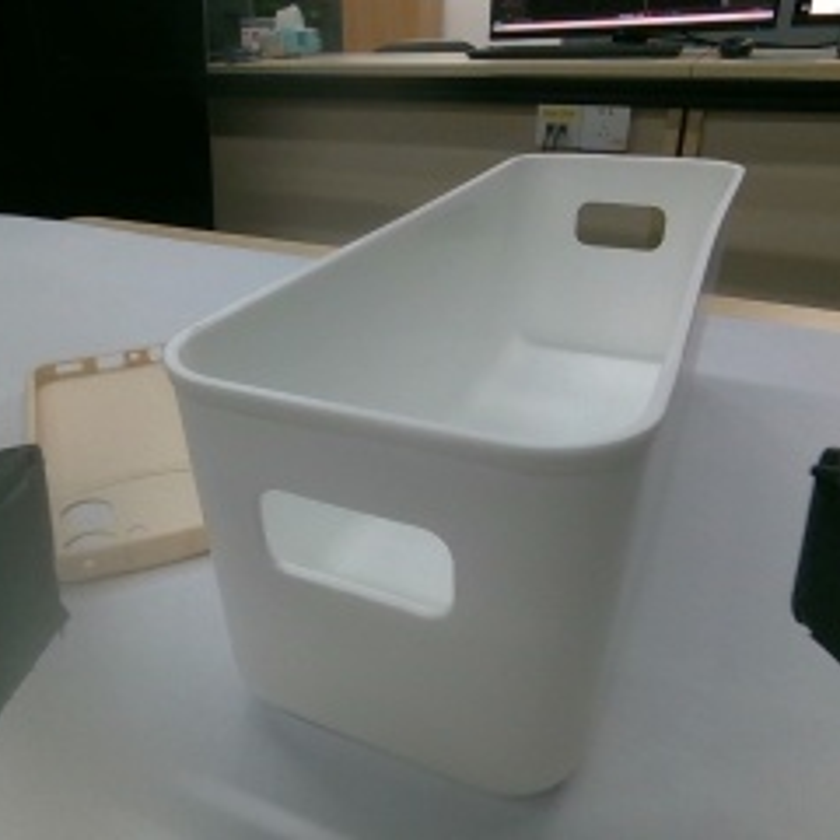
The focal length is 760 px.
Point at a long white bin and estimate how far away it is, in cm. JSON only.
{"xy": [435, 435], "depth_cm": 12.3}
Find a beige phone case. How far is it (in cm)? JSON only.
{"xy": [106, 463], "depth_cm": 30.3}
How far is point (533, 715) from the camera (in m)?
0.15
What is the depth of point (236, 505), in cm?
15.6
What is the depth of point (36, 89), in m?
1.54
